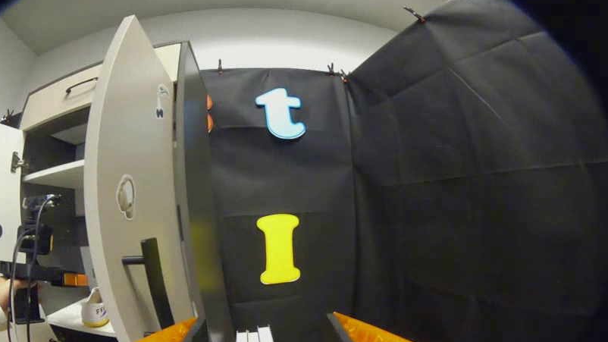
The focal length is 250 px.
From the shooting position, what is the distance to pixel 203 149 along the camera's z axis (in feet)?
2.067

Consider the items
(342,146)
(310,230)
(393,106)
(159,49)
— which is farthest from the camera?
(342,146)

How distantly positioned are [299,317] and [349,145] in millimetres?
893

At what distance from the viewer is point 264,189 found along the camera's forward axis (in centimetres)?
95.1

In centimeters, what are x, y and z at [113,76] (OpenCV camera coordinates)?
(-18.7, -12.6, 17.8)

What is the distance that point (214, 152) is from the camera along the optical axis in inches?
36.45

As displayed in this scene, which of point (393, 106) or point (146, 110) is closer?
point (146, 110)

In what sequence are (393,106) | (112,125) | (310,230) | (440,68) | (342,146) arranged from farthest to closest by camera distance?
(342,146), (310,230), (393,106), (440,68), (112,125)

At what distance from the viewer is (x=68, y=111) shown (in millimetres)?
359

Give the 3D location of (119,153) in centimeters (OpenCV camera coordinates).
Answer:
(-18.4, -2.9, 19.5)

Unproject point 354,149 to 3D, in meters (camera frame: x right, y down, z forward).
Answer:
(0.232, -0.118, 1.100)

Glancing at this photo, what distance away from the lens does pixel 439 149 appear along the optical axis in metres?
0.658

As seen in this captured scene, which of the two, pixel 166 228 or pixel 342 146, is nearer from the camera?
pixel 166 228

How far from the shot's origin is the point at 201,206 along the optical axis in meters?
0.505

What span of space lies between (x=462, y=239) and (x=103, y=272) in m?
0.743

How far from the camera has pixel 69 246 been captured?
0.466 metres

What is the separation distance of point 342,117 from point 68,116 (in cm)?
107.0

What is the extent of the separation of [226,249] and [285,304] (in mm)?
372

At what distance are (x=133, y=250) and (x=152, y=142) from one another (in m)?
0.180

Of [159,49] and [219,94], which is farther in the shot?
[219,94]

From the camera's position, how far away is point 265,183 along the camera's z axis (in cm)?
95.7

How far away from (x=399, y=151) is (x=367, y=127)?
23.3cm

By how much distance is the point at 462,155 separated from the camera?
57.6 cm
